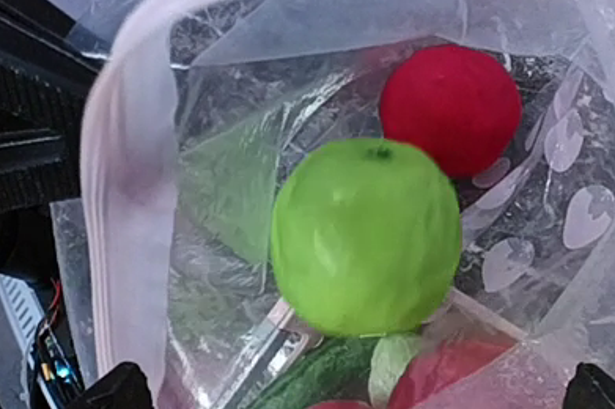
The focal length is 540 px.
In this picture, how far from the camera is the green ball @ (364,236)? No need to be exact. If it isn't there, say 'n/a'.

about 8 inches

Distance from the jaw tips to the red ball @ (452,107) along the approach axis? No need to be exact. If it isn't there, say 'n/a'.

about 8 inches

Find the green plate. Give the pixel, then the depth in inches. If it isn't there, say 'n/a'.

n/a

